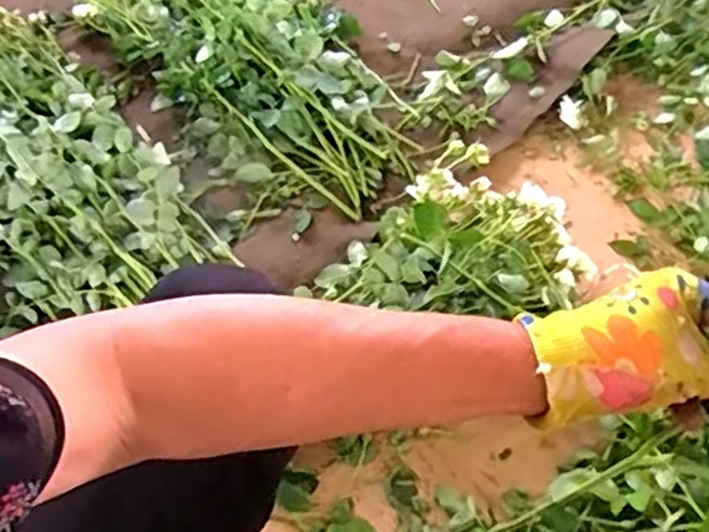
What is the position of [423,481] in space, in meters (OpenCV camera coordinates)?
(0.067, 0.208, 0.755)

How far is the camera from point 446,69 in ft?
3.374

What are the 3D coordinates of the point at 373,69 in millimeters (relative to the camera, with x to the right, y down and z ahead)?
(26, -278, 1022)

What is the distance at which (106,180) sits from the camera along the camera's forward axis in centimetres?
86.9

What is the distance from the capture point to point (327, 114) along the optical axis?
3.084 feet

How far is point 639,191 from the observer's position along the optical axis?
94.0 centimetres

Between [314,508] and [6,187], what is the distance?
0.495m

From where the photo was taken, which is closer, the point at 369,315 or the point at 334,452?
the point at 369,315

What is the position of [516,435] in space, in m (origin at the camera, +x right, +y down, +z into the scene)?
(0.166, 0.171, 0.785)

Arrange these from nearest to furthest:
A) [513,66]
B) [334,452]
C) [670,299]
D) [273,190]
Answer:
[670,299] → [334,452] → [273,190] → [513,66]

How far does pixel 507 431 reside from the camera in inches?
30.92

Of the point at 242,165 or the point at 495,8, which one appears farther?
the point at 495,8

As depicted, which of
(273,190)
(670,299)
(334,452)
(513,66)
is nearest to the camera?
(670,299)

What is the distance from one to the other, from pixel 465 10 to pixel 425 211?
539 millimetres

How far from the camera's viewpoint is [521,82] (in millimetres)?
1012

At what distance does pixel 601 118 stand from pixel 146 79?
2.070 feet

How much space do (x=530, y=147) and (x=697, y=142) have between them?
0.221 metres

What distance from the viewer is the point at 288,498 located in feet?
2.429

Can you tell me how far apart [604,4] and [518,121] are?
0.859ft

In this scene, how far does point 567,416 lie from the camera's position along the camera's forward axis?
37.6 cm

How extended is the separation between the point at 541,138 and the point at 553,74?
0.104m

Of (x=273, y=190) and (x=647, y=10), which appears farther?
(x=647, y=10)

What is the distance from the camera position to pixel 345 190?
2.999 feet
